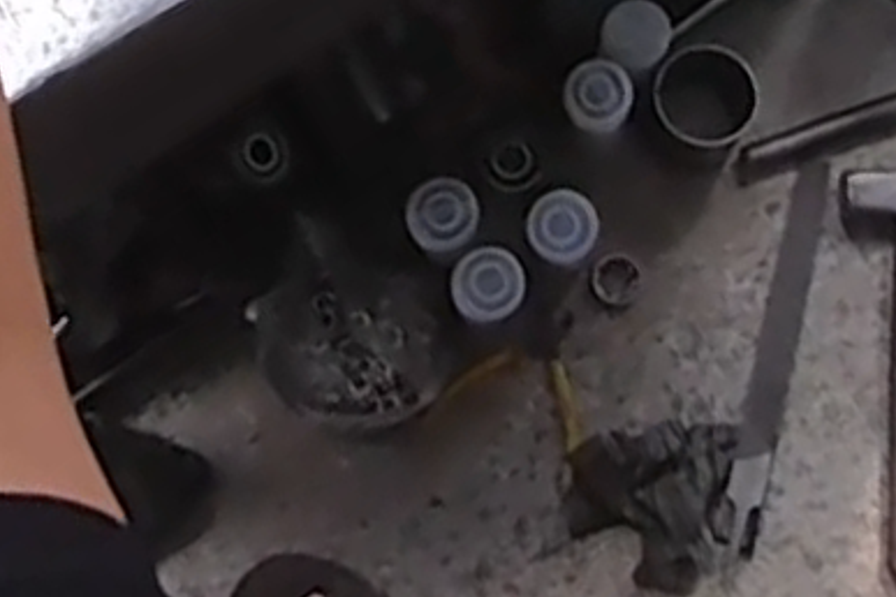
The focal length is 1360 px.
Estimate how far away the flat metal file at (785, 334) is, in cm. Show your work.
Endpoints: (815, 161), (733, 545)
Actual size: about 27.0 cm
Apparent size = sqrt((815 - 733)^2 + (545 - 161)^2) = 393 px
Distance = focal length * actual size / apparent size = 1360 * 27.0 / 393 = 93.4 cm
